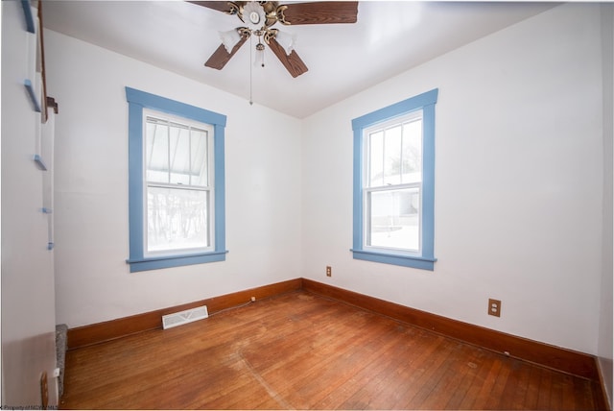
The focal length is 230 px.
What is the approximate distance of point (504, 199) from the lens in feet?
6.03

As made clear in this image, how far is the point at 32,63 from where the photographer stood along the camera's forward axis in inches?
32.0

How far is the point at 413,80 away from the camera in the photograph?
7.81 feet

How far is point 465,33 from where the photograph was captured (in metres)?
1.91

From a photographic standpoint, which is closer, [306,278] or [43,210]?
[43,210]

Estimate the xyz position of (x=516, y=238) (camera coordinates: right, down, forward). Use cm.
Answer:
(165, 26, 178)

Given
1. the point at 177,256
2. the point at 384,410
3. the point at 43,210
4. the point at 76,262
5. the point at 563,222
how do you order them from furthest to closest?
the point at 177,256 → the point at 76,262 → the point at 563,222 → the point at 384,410 → the point at 43,210

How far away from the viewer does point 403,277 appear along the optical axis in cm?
241

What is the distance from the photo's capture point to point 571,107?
5.20 ft

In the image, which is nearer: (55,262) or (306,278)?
(55,262)

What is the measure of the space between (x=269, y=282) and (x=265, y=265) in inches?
10.0

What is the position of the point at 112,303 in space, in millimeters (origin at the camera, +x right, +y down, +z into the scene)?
(-1780, 901, 2068)

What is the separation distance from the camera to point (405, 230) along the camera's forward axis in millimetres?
2504

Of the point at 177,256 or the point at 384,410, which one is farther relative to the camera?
the point at 177,256

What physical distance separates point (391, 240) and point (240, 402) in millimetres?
2045

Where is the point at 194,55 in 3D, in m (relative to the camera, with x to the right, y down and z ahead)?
(-1.08, -1.44, 2.16)

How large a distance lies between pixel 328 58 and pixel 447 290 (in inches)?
98.4

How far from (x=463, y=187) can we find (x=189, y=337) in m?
2.86

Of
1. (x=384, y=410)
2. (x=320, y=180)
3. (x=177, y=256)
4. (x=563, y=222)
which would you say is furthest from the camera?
(x=320, y=180)

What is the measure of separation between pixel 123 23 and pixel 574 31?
11.0 feet

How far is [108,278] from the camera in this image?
6.77ft

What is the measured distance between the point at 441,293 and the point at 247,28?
9.04ft

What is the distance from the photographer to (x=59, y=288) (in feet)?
6.07
